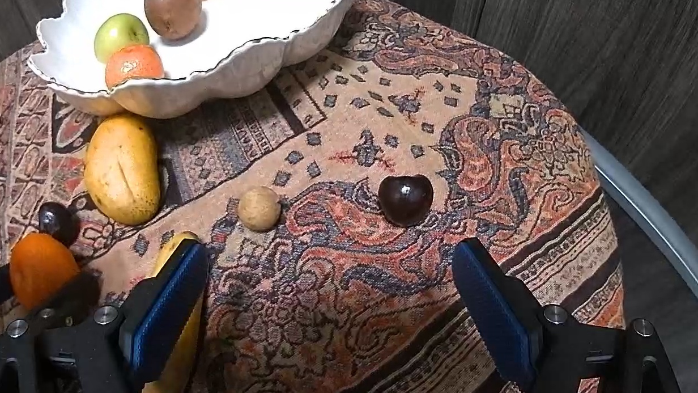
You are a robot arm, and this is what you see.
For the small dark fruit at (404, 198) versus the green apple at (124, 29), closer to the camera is the small dark fruit.
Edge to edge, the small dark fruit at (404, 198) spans 2.7 centimetres.
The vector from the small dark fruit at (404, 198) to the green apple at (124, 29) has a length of 23.5 centimetres.
